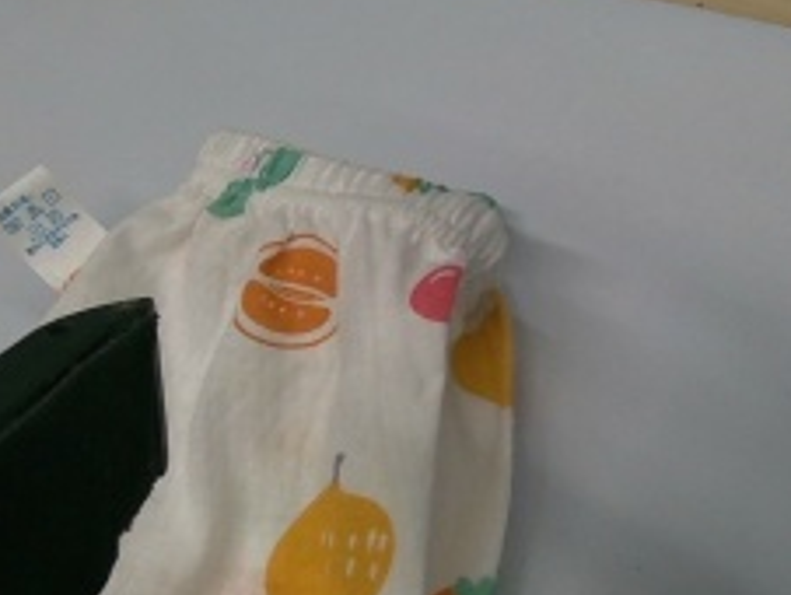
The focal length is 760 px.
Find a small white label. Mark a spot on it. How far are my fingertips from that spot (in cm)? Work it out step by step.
Where the fingertips would meet: pixel (517, 324), depth ≈ 11.2 cm
Small white label: pixel (43, 222), depth ≈ 21.4 cm
Ahead = object depth - fingertip depth = 21.4 - 11.2 = 10.2 cm
Right of the fingertips ≈ -12.5 cm
Down from the fingertips ≈ -2.1 cm
Distance = √(ahead² + right² + down²) = √(10.2² + (-12.5)² + (-2.1)²) = 16.3 cm
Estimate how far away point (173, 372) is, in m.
0.187
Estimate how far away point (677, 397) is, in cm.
17.1
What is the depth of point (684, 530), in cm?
15.5
